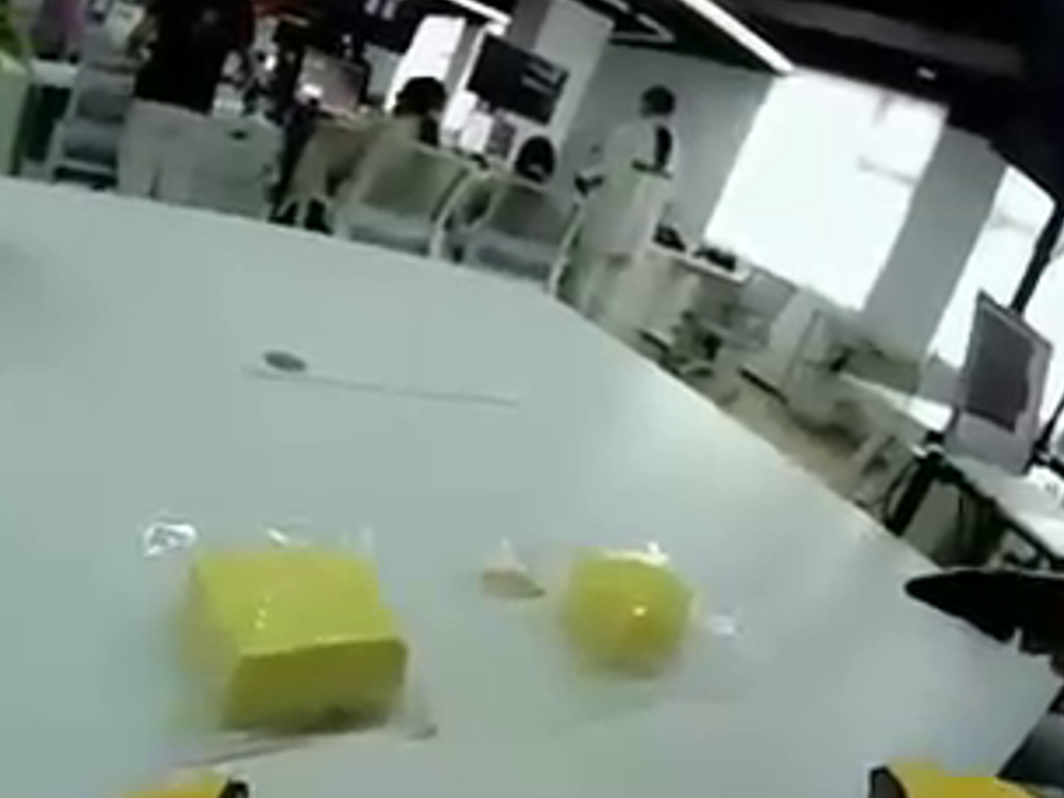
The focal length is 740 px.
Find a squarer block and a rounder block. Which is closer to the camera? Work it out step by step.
Squarer block: at (295, 638), depth ≈ 28.2 cm
Rounder block: at (624, 610), depth ≈ 42.0 cm
Depths: 28.2 < 42.0
Answer: squarer block
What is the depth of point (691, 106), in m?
6.019
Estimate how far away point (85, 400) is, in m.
0.435
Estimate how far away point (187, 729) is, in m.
0.259
